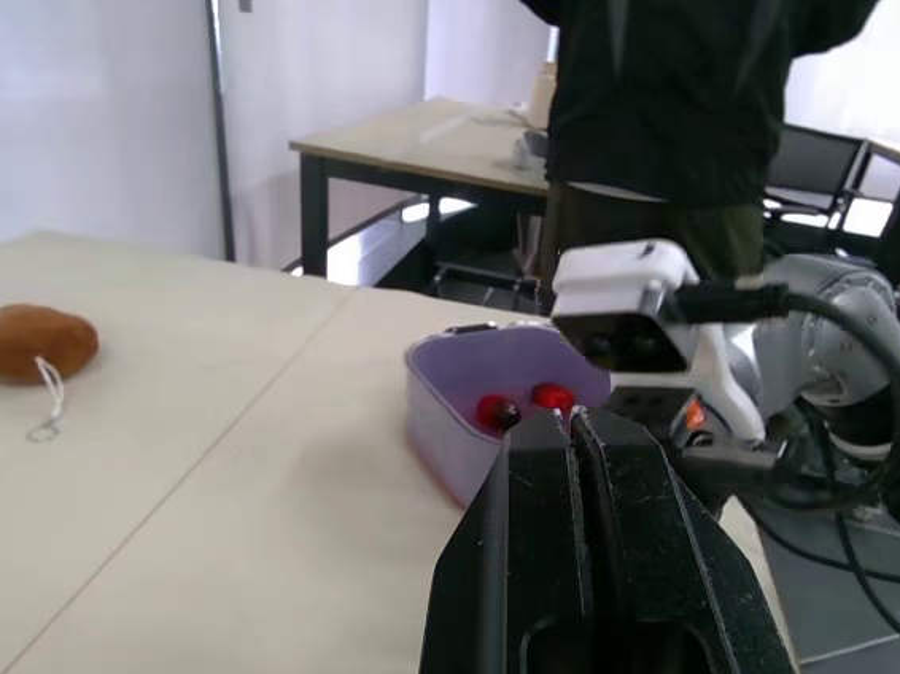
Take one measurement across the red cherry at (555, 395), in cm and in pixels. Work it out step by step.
Physical size ≈ 3.9 cm
Endpoints: (531, 392), (574, 399)
Size in the image = √((574 − 531)² + (399 − 392)²) = 44 px
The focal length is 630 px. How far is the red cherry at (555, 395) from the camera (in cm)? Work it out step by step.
Distance from the camera = focal length × physical size ÷ size in the image = 630 × 3.9 ÷ 44 = 55.8 cm
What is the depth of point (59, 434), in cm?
42.2
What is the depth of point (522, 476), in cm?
7.0
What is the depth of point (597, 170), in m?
0.929
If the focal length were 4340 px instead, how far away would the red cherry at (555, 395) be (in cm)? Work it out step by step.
Distance from the camera = focal length × physical size ÷ size in the image = 4340 × 3.9 ÷ 44 = 384.7 cm
